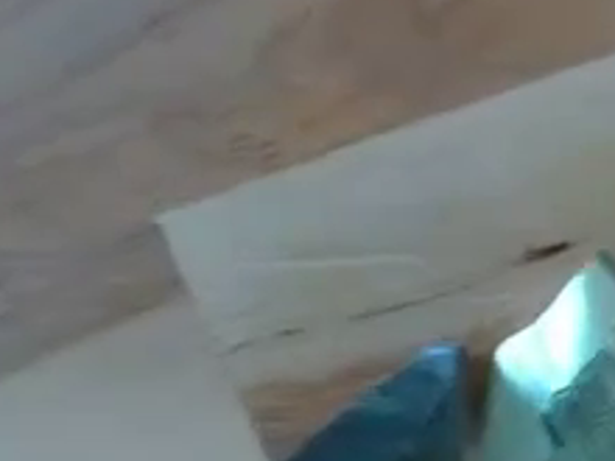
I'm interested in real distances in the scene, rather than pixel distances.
### What is the Euclidean distance between the spot at (197,280) and the spot at (364,389)?
~0.023 m

### Please tell me the depth of the spot at (429,210) as seen from the camera.
~0.100 m

### Looking at this photo, what's the depth of the spot at (129,143)?
~0.105 m

### Tell me the distance from the viewpoint to the spot at (188,152).
~0.103 m

### Please tell me the depth of the spot at (364,389) as seen from the camera.
~0.107 m

### Looking at this photo, what's the depth of the spot at (197,280)?
~0.107 m

### Need depth of the spot at (431,20) from the camera.
~0.094 m

### what is distance of the spot at (166,12) to the camera
~0.100 m

